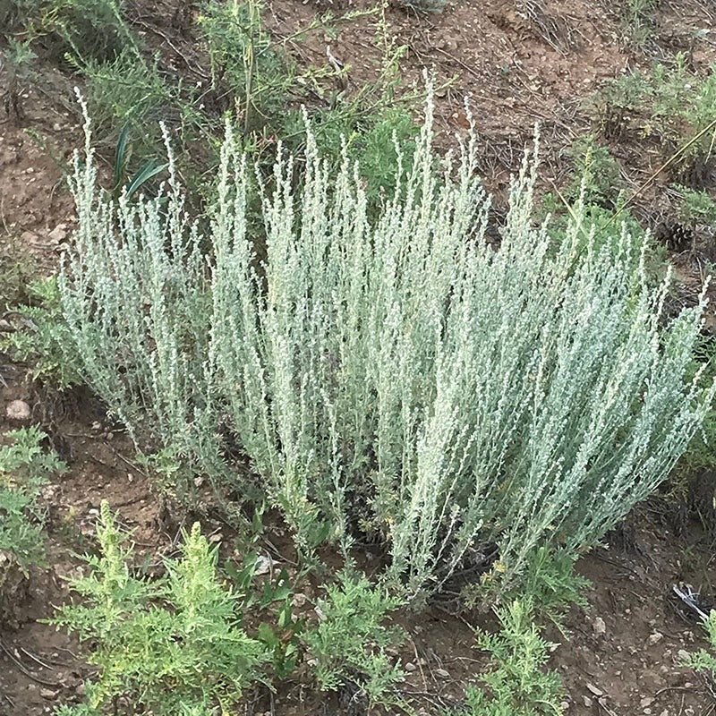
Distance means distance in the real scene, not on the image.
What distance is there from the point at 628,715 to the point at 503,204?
2.45 m

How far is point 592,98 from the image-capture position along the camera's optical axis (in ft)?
16.2

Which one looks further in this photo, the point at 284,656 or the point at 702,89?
the point at 702,89

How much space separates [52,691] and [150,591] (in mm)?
305

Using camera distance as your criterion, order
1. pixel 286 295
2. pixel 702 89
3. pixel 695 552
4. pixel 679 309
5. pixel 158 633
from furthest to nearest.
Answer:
pixel 702 89 → pixel 679 309 → pixel 695 552 → pixel 286 295 → pixel 158 633

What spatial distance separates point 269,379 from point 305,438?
0.26 metres

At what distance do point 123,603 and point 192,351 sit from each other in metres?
1.09

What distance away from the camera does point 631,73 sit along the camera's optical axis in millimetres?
5172

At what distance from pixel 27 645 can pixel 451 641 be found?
1.09m

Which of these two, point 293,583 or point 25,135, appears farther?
point 25,135

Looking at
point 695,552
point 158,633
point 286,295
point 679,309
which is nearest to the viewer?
point 158,633

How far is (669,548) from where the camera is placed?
292cm

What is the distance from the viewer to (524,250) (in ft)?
8.42

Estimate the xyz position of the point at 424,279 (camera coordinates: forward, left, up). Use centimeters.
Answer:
(251, -19, 23)

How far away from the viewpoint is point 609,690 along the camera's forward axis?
94.0 inches

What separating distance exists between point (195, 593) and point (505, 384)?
883 mm

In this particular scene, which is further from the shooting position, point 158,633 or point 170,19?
point 170,19

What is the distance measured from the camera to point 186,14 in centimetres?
398

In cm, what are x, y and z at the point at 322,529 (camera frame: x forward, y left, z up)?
(228, 9, -45)

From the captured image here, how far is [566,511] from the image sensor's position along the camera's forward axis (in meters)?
2.42

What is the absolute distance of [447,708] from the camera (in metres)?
2.15

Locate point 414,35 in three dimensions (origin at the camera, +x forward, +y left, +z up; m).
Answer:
(4.85, -0.32, 1.80)

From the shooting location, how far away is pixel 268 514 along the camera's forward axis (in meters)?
2.53
